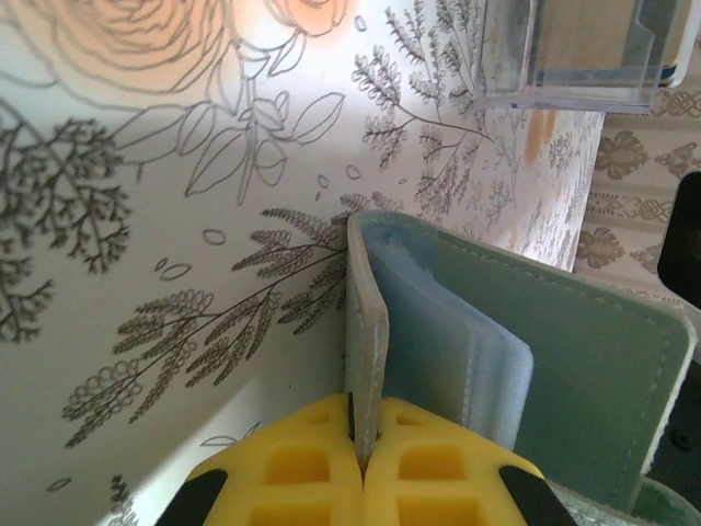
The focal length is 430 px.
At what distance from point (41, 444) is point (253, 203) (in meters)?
0.06

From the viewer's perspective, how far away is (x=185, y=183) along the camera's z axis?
0.08 meters

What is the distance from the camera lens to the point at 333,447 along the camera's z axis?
69mm

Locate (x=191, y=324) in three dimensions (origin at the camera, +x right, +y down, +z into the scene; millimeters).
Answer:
(-33, 12, 85)

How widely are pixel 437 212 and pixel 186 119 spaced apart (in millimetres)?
117

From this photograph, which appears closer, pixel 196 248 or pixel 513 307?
pixel 196 248

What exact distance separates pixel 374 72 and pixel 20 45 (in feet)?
0.27

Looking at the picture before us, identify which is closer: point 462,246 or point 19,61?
point 19,61

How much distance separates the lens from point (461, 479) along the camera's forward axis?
0.07 m

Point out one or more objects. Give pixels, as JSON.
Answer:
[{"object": "clear plastic stand", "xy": [581, 44]}, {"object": "clear pockets", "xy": [460, 350]}]

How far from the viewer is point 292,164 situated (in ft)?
0.32

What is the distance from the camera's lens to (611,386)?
9.0cm

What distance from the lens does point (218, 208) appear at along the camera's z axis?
0.276 ft

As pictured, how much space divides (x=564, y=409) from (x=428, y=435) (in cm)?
4.4

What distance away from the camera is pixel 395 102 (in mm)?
128

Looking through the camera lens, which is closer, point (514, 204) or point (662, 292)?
point (514, 204)

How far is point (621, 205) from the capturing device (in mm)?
618

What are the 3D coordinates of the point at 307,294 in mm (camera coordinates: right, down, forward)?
(-13, 8, 114)
